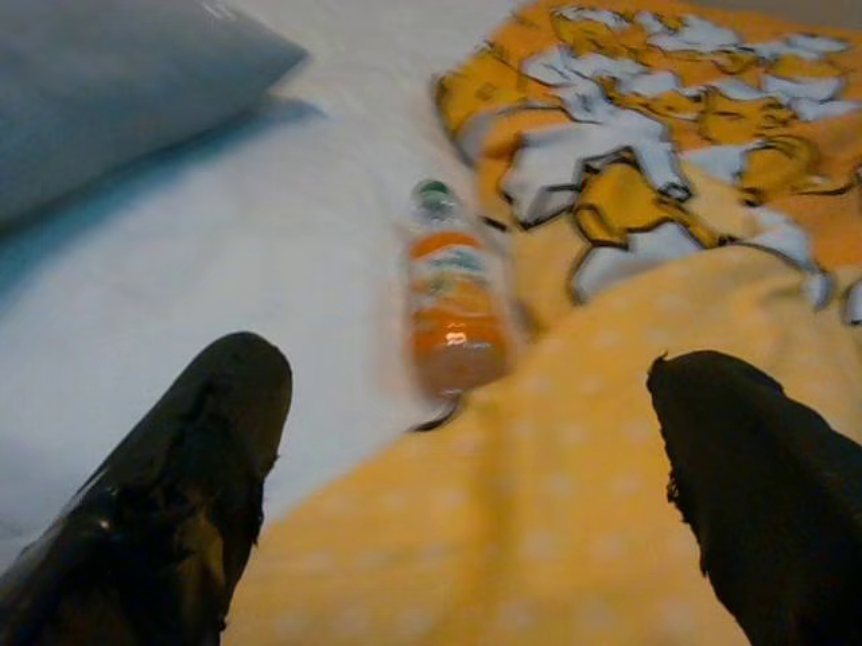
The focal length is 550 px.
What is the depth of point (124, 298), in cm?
36.7
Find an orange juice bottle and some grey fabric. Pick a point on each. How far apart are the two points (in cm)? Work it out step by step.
Orange juice bottle: at (459, 343), depth: about 29.8 cm
Grey fabric: at (109, 81), depth: about 40.0 cm
Offset across the image: about 31.4 cm
Depth offset = 40.0 - 29.8 = 10.2 cm
Straight-line distance = sqrt(offset across the image^2 + depth offset^2) = sqrt(31.4^2 + 10.2^2) = 33.0 cm
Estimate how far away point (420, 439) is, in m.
0.276
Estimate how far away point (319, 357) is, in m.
0.338
